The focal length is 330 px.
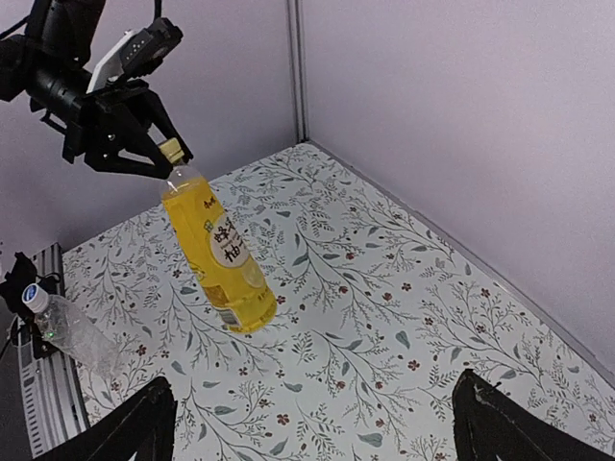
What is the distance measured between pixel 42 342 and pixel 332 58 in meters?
0.84

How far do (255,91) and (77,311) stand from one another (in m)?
0.64

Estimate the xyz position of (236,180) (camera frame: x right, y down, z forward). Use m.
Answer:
(-0.173, -0.117, 0.773)

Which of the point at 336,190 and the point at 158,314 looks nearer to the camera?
the point at 158,314

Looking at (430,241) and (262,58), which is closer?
(430,241)

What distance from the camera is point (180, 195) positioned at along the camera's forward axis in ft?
0.88

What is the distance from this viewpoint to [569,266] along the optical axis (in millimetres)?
407

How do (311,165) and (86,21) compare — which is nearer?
(86,21)

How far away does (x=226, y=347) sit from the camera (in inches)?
18.49

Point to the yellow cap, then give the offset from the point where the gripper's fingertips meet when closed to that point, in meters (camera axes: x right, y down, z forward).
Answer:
[172,152], offset (-0.120, -0.119, 0.170)

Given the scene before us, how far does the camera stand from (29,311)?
437 millimetres

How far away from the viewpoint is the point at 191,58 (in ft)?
2.04

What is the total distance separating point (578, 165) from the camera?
34.1cm

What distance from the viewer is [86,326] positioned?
1.181ft

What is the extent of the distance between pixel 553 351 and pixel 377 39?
64.1 centimetres

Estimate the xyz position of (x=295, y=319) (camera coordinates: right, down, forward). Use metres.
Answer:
(-0.021, 0.142, 0.502)

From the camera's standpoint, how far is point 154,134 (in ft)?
2.01

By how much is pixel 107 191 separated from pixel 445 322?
0.76 m
